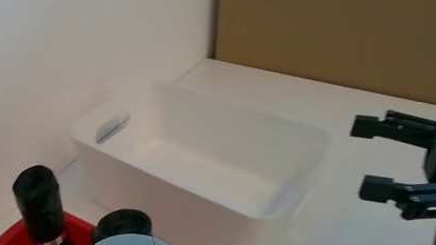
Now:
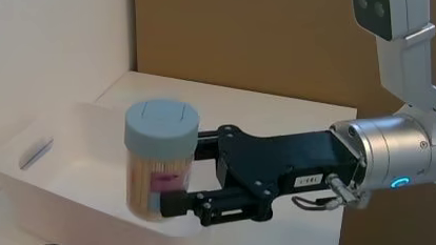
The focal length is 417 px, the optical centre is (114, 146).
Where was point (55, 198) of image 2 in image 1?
[131, 170]
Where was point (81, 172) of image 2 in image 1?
[155, 153]
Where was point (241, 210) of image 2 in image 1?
moved
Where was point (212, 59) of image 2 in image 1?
[299, 48]
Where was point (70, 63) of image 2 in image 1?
[151, 44]
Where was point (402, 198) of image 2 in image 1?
out of view
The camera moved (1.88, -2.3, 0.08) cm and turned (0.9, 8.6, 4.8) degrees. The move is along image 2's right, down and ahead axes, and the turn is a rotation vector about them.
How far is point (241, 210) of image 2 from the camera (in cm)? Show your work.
Match in image 1: it moved, so can't triangulate
Depth: about 29.2 cm
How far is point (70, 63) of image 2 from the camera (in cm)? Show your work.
Match in image 1: (151, 44)
Lens distortion: small
Corrected for the turn = (151, 44) rotated by (-0.9, -8.6, -4.8) degrees = (80, 51)
Disparity in y = 51 - 63 = -12 px
Pixels from centre = 51 - 146 = -95 px
Depth = (focal length * move down - pixels from centre * move ahead) / disparity = (417 * (-2.3) - (-95) * 0.08) / (-12) = (-959.1 - (-7.6)) / (-12) = -951.5 / (-12) = 79.3 cm
